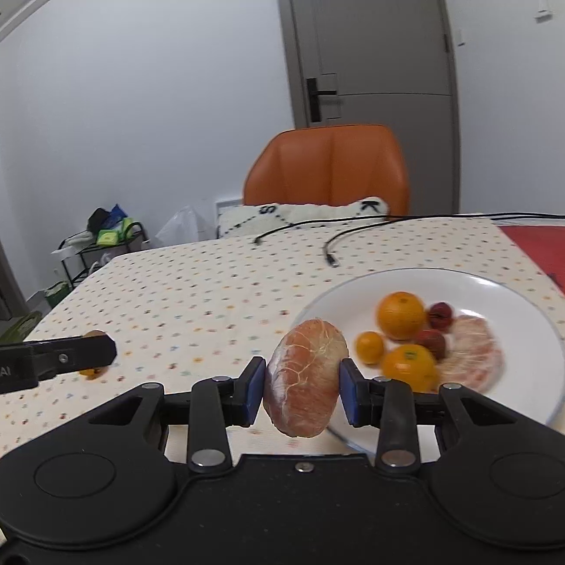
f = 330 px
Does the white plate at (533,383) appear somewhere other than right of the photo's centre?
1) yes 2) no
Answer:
2)
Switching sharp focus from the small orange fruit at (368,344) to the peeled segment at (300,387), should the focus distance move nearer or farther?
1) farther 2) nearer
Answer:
2)
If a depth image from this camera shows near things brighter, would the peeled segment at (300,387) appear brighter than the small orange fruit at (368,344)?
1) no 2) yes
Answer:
2)
